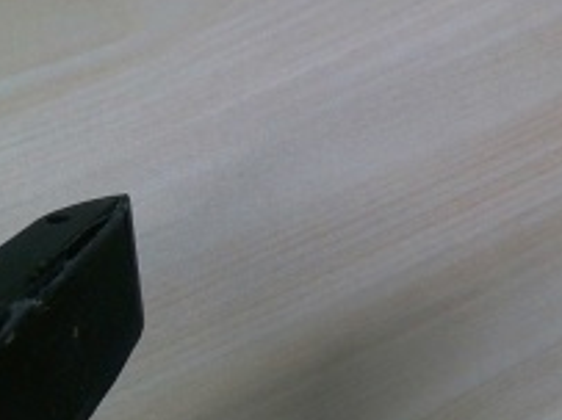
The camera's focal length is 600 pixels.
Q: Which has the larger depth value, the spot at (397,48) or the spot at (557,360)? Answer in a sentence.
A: That's the spot at (397,48).
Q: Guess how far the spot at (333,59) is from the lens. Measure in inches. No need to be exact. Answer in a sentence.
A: I'd estimate 7 in.
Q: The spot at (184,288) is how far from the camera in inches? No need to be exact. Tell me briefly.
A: Around 6 in.
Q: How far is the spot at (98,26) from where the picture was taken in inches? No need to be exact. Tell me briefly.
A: Looks like 7 in.
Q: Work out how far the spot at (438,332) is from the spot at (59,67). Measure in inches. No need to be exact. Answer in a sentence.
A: My estimate is 5 in.
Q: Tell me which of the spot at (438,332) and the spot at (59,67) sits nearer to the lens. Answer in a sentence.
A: The nearer one is the spot at (438,332).
